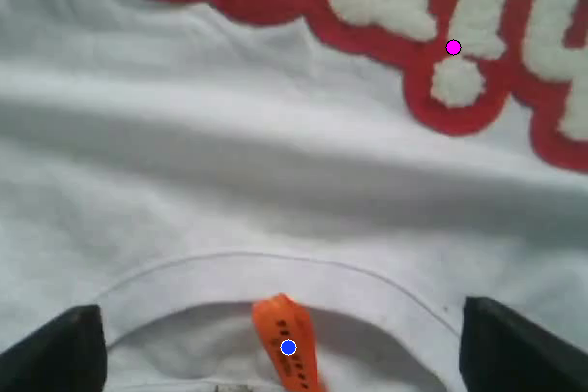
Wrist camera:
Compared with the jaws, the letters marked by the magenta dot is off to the right.
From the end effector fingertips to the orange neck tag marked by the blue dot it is 0.068 metres.
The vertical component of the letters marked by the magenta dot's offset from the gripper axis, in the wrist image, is 0.065 metres up.
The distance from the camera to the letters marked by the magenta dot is 0.182 metres.
